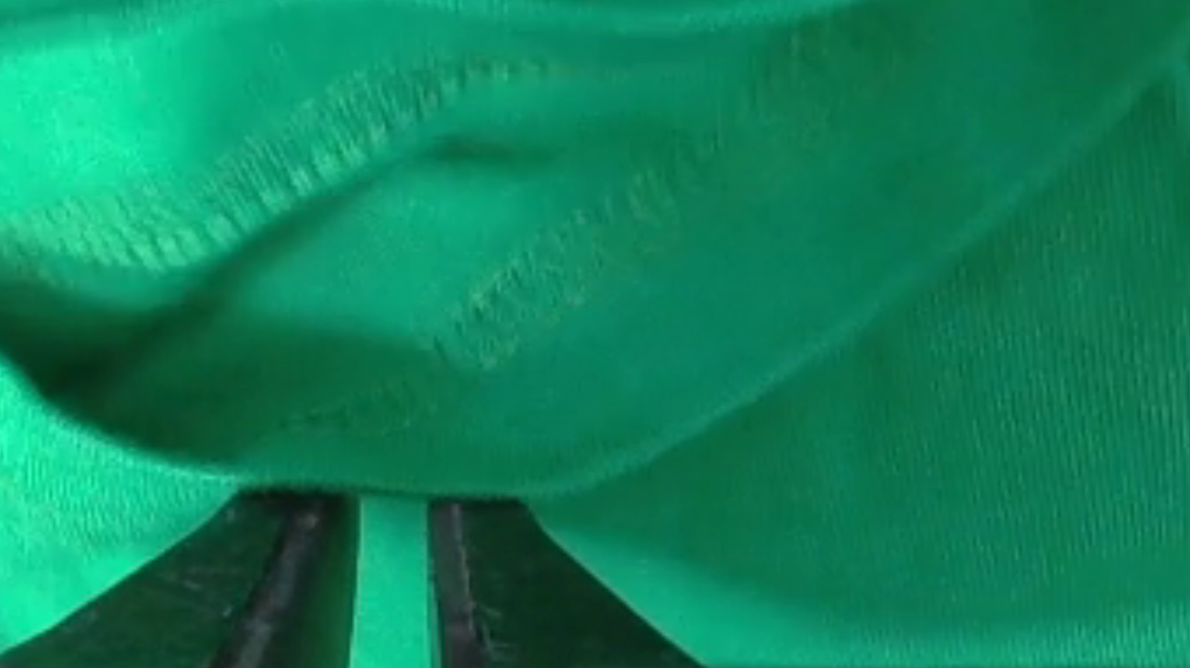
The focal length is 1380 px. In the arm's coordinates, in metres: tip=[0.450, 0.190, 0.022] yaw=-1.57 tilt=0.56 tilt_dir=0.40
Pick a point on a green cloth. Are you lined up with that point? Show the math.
Green cloth: pixel (754, 8)
Where the gripper would land: (388, 442)
Gap right in the picture ≈ 0.036 m
Gap up in the picture ≈ 0.049 m
Picture right, in the arm's axes = (cos(yaw), sin(yaw)) = (cos(-1.57), sin(-1.57)) = (0.001, -1.000)
Picture up, in the arm's axes = (-sin(yaw), cos(yaw)) = (1.000, 0.001)
Move = gap right × picture right + gap up × picture up = 0.036 × (0.001, -1.000) + 0.049 × (1.000, 0.001) = (0.049, -0.036) m
Goal = tip + move = (0.450, 0.190) + (0.049, -0.036) = (0.499, 0.154) m
Length of the move = √(0.049² + (-0.036)²) = 0.061 m
Lined up (within 0.02 m)? 0.061 ≥ 0.02, so no
